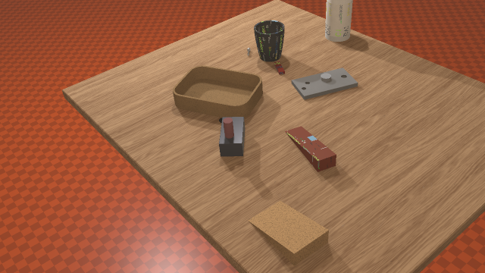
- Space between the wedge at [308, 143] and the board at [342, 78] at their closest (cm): 10.1
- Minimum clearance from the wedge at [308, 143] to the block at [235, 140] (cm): 8.7
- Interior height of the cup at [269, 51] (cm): 8.4
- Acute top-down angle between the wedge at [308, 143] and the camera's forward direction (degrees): 19
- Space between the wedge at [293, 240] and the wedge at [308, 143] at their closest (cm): 10.6
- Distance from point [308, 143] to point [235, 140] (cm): 15.0
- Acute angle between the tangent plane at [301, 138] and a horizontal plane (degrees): 12
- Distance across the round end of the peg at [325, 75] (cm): 2.5
